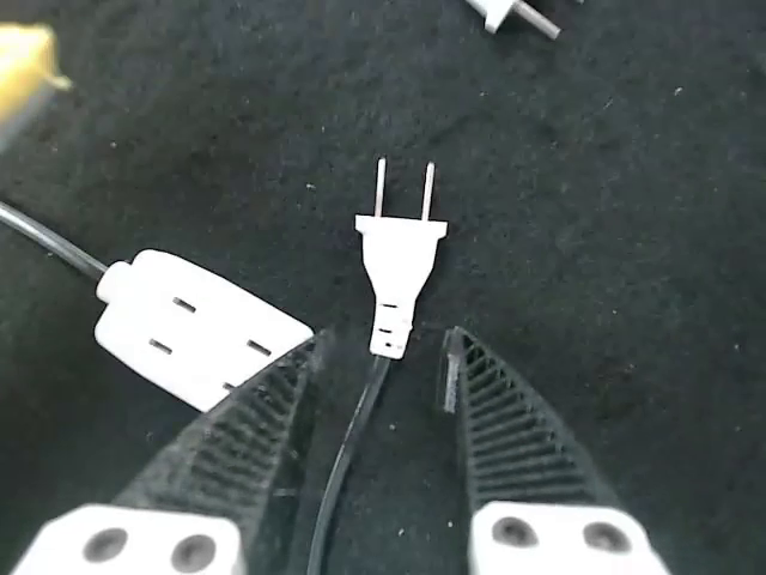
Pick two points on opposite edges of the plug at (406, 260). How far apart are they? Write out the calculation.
True size ≈ 2.0 cm
Endpoints: (362, 244), (432, 269)
Size in the image = √((432 − 362)² + (269 − 244)²) = 74 px
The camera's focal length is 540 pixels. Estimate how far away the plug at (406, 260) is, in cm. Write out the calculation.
Depth = focal length × true size ÷ size in the image = 540 × 2.0 ÷ 74 = 14.6 cm
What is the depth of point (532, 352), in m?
0.15
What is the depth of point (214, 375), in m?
0.14
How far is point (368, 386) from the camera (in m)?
0.15
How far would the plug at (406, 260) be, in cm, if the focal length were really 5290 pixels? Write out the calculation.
Depth = focal length × true size ÷ size in the image = 5290 × 2.0 ÷ 74 = 143.0 cm
